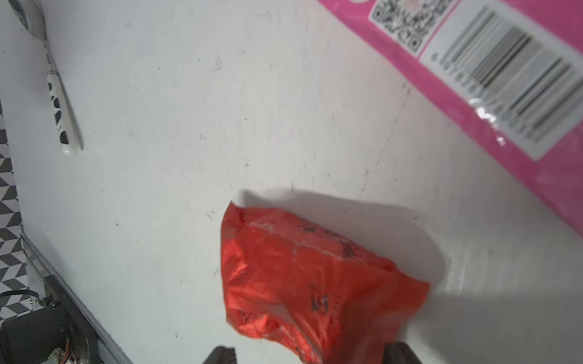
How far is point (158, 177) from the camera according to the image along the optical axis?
7.06 inches

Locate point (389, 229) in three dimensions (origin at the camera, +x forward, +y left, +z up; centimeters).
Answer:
(9.8, -3.0, -1.4)

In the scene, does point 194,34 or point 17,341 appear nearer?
point 194,34

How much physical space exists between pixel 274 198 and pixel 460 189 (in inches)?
2.63

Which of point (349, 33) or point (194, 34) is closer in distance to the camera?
point (349, 33)

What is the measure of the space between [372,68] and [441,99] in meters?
0.023

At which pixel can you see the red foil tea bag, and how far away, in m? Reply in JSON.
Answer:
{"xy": [303, 283], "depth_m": 0.100}

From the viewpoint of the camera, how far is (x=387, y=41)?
83 mm

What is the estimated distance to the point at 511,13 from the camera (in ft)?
0.217

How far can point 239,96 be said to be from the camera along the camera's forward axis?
0.418ft

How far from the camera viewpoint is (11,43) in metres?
0.354

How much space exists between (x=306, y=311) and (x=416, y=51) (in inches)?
2.99

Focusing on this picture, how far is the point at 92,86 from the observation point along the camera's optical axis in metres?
0.217

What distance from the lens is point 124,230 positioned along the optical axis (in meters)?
0.225

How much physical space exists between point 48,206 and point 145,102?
28.8 cm

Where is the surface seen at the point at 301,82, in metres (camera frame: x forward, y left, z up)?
(0.108, -0.003, 0.033)

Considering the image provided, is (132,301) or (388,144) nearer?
(388,144)

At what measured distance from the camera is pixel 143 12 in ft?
0.535
